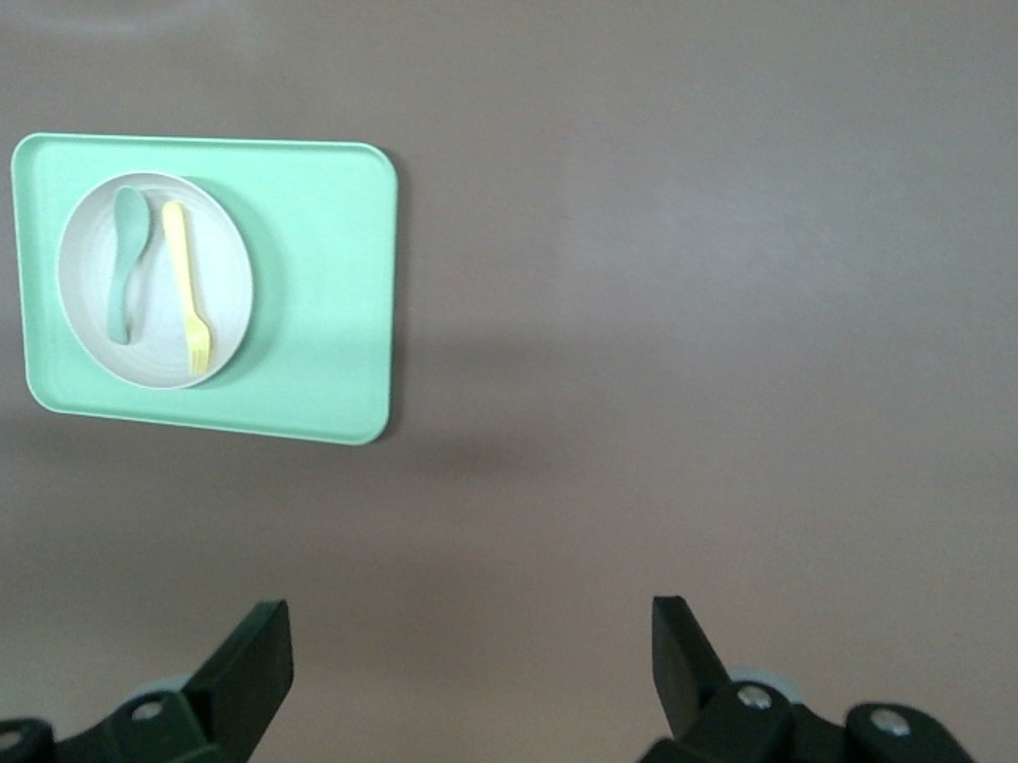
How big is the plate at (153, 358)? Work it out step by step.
Physical size ≈ 19.7 cm
Edge pixels: (155, 172), (155, 387)
Apparent size = 387 - 172 = 215 px
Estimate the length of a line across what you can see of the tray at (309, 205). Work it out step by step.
Physical size ≈ 26.7 cm
Edge pixels: (196, 426), (205, 139)
Apparent size = √((205 - 196)² + (426 - 139)²) = 287 px
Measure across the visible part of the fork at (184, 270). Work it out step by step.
Physical size ≈ 16.0 cm
Edge pixels: (172, 201), (203, 374)
Apparent size = √((203 - 172)² + (374 - 201)²) = 176 px
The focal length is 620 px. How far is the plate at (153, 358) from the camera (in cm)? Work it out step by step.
Depth = focal length · physical size / apparent size = 620 · 19.7 / 215 = 56.8 cm
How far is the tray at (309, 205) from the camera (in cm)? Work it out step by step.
Depth = focal length · physical size / apparent size = 620 · 26.7 / 287 = 57.7 cm
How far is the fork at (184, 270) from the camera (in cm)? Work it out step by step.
Depth = focal length · physical size / apparent size = 620 · 16.0 / 176 = 56.4 cm
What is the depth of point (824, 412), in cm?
50.1
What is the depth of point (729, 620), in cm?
54.0
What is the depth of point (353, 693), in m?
0.61
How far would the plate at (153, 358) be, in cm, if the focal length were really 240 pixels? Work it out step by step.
Depth = focal length · physical size / apparent size = 240 · 19.7 / 215 = 22.0 cm
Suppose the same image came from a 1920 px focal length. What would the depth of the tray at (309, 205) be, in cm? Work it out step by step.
Depth = focal length · physical size / apparent size = 1920 · 26.7 / 287 = 178.6 cm
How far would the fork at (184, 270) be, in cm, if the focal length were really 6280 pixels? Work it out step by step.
Depth = focal length · physical size / apparent size = 6280 · 16.0 / 176 = 570.9 cm
